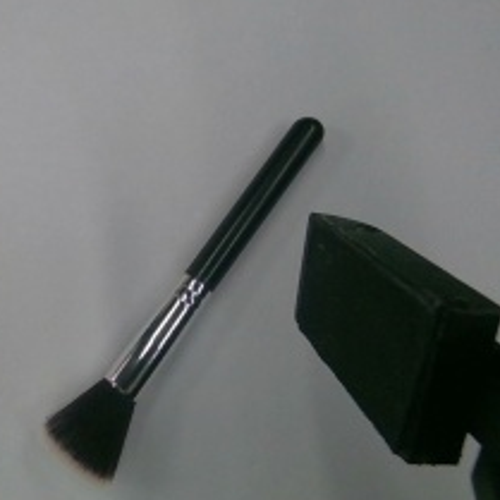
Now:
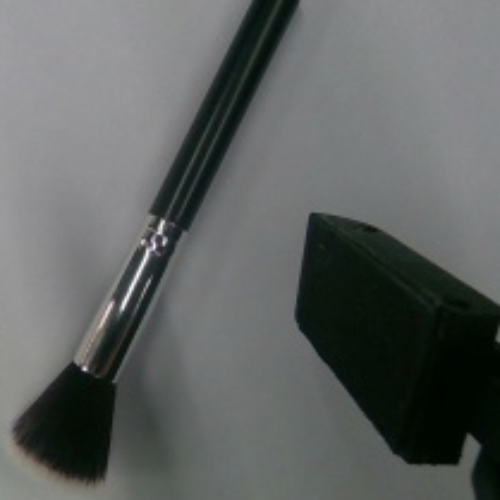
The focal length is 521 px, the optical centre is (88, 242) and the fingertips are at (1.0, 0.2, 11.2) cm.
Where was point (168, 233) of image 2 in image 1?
[197, 290]
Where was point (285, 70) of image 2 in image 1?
[305, 188]
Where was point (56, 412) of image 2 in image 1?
[84, 414]
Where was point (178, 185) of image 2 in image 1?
[210, 255]
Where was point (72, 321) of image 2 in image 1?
[110, 346]
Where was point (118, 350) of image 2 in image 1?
[143, 374]
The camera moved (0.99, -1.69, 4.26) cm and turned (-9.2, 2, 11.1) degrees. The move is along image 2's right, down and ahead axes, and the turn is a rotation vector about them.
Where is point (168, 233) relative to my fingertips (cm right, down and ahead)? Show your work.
In image 1: (197, 290)
Lens distortion: small
Without the rotation = (197, 290) rotated by (9.2, -2, -11.1) degrees = (177, 187)
Shift in y = 187 − 233 = -46 px
Pixels from centre = 187 − 242 = -55 px
Depth = (focal length × move down − pixels from centre × move ahead) ÷ shift = (521 × (-1.69) − (-55) × 4.26) ÷ (-46) = (-880.49 − (-234.3)) ÷ (-46) = -646.19 ÷ (-46) = 14.0 cm
Right of the camera = (x − centre x) × depth ÷ focal length = (168 − 88) × 14.0 ÷ 521 = 2.1 cm
Down from the camera = (y − centre y) × depth ÷ focal length = (233 − 242) × 14.0 ÷ 521 = -0.2 cm
From the fingertips = (right, down, depth) − fingertips = (2.1, -0.2, 14.0) − (1.0, 0.2, 11.2) = (1.1, -0.4, 2.8) cm
Would the fingertips close on that exact spot? no
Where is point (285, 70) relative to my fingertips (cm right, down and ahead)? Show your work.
In image 1: (305, 188)
Lens distortion: small
Without the rotation = (305, 188) rotated by (9.2, -2, -11.1) degrees = (269, 62)
Shift in x = 269 − 285 = -16 px
Pixels from centre = 269 − 88 = 181 px
Depth = (focal length × move right − pixels from centre × move ahead) ÷ shift = (521 × 0.99 − 181 × 4.26) ÷ (-16) = (515.79 − 771.06) ÷ (-16) = -255.27 ÷ (-16) = 16.0 cm
Right of the camera = (x − centre x) × depth ÷ focal length = (285 − 88) × 16.0 ÷ 521 = 6.0 cm
Down from the camera = (y − centre y) × depth ÷ focal length = (70 − 242) × 16.0 ÷ 521 = -5.3 cm
From the fingertips = (right, down, depth) − fingertips = (6.0, -5.3, 16.0) − (1.0, 0.2, 11.2) = (5.0, -5.5, 4.8) cm
Would the fingertips close on that exact spot? no
